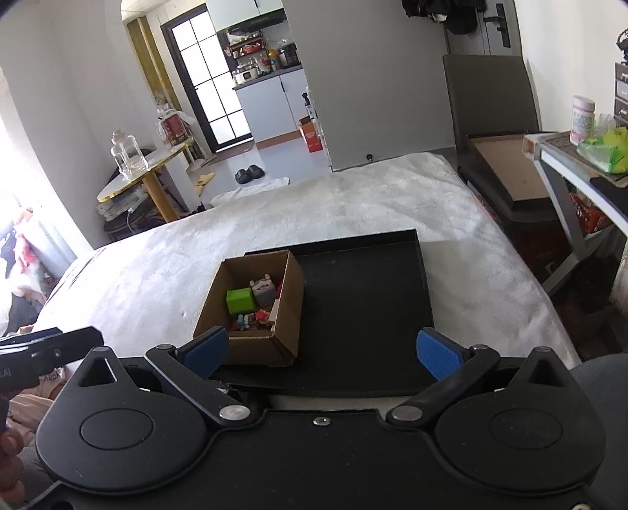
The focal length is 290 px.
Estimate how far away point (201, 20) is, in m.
2.325
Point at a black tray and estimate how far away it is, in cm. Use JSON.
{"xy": [361, 297], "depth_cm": 54.7}
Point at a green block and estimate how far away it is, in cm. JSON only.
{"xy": [239, 300], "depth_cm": 54.1}
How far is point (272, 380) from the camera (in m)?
0.455
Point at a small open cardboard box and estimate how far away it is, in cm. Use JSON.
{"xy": [288, 314], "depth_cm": 48.0}
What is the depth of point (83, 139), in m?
1.428
